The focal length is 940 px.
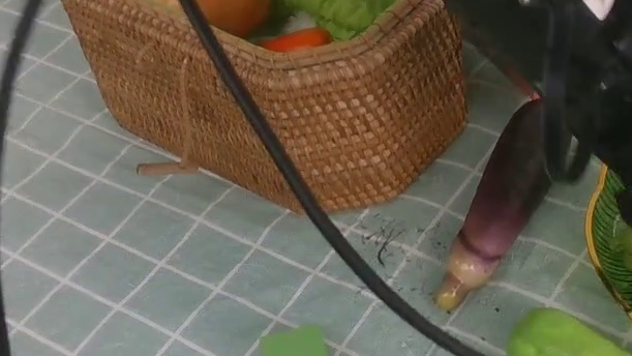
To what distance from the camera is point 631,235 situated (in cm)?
54.9

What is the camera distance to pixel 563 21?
0.351m

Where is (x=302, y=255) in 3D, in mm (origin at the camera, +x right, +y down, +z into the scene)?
(-9, 50, 604)

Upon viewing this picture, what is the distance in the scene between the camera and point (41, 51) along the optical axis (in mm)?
825

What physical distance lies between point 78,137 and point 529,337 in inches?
15.75

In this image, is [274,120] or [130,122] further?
[130,122]

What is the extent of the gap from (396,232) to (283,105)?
116 millimetres

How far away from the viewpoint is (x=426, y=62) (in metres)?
0.579

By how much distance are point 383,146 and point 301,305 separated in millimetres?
112

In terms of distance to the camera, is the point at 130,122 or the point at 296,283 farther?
the point at 130,122

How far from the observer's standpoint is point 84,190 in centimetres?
68.6

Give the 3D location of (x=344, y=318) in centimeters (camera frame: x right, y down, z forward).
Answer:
(1.7, 8.4, 56.1)

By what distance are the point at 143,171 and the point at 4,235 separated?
0.102 metres

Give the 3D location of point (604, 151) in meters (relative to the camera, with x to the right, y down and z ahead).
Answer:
(0.125, -0.012, 0.400)

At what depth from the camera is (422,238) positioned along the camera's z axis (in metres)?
0.595

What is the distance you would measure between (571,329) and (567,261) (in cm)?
9.3

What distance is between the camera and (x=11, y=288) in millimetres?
631

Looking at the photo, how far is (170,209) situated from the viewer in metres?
0.657

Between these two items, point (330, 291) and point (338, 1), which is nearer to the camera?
point (330, 291)

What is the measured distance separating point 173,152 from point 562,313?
324 millimetres

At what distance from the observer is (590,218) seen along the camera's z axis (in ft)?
1.720
